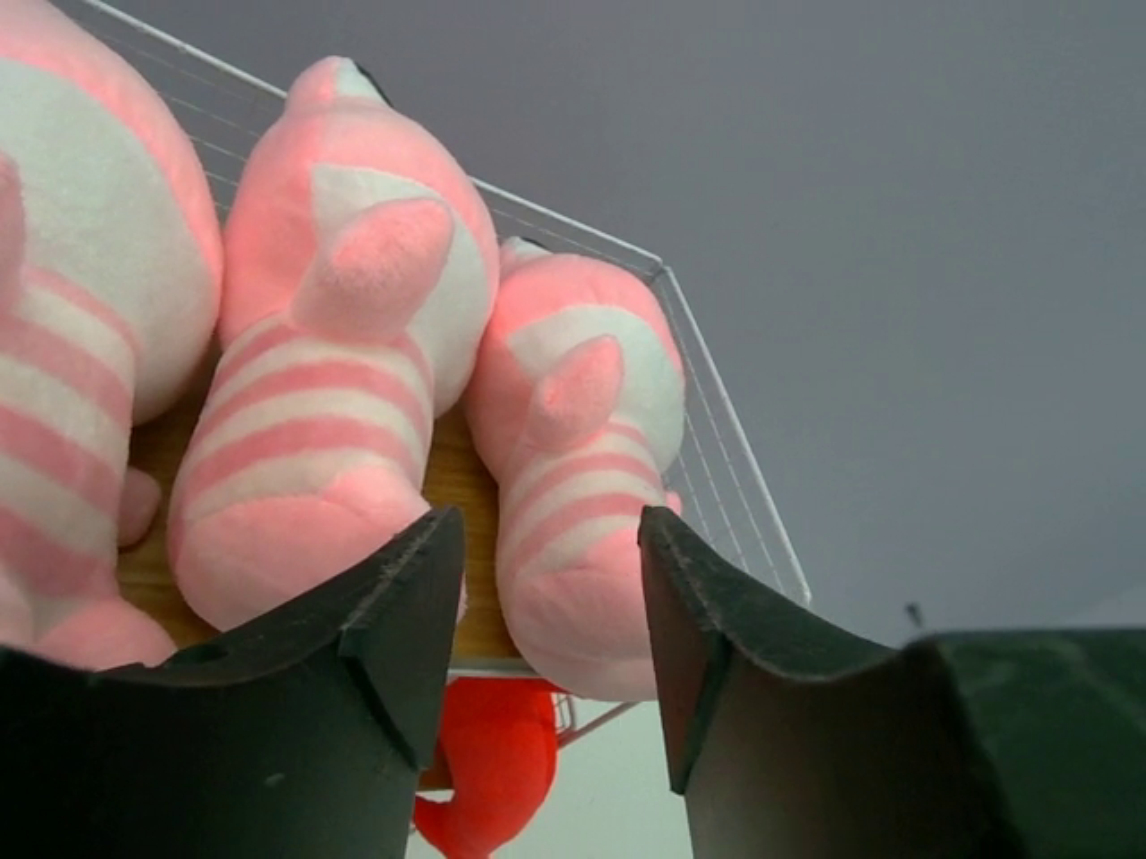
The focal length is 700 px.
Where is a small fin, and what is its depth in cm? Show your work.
Pixel: (367, 281)
Edge pixels: (331, 338), (423, 200)
Apparent size = sqrt((423 - 331)^2 + (338 - 200)^2) = 166 px
Real size: about 4.1 cm
Distance = focal length * real size / apparent size = 700 * 4.1 / 166 = 17.3 cm
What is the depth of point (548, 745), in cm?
34.7
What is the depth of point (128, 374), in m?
0.16
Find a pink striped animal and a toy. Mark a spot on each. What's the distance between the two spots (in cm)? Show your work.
Pink striped animal: at (575, 401), depth: about 21.6 cm
Toy: at (498, 723), depth: about 33.5 cm
Difference in the image plane: about 15.3 cm
Depth difference = 33.5 - 21.6 = 11.9 cm
Distance = sqrt(difference in the image plane^2 + depth difference^2) = sqrt(15.3^2 + 11.9^2) = 19.4 cm
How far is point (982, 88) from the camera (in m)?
0.39
